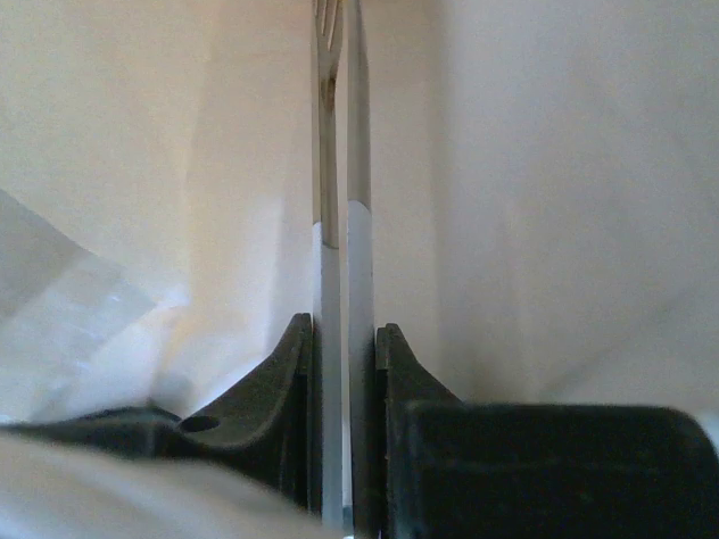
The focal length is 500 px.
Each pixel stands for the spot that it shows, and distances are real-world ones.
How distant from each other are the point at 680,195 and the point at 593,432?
0.08 m

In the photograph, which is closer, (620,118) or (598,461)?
(598,461)

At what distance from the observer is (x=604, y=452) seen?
0.03 meters

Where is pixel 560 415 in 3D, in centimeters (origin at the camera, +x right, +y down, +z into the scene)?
(1.4, 1.0, 3.3)

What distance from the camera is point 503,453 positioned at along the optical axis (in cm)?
3.2

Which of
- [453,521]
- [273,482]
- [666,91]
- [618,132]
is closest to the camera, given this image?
[453,521]

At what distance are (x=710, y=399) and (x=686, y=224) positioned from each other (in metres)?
0.04

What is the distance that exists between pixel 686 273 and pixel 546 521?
92mm

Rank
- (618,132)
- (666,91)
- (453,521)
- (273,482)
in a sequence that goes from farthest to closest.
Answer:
(618,132)
(666,91)
(273,482)
(453,521)

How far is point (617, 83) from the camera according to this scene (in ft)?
0.35

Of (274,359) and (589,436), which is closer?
(589,436)

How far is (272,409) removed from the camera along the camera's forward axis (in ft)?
0.27

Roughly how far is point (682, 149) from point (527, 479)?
8.7cm

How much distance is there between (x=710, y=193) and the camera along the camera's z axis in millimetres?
86

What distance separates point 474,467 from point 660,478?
0.01 metres

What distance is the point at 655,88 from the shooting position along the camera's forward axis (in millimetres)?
94

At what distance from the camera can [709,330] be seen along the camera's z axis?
0.10m

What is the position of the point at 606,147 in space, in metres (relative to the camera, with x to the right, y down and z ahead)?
(0.060, -0.030, 0.118)

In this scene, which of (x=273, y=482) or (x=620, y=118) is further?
(x=620, y=118)

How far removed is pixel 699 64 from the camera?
80 millimetres

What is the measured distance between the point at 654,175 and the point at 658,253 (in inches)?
0.72

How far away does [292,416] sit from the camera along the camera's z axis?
0.09m

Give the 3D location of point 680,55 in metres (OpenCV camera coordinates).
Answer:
(0.056, -0.038, 0.084)
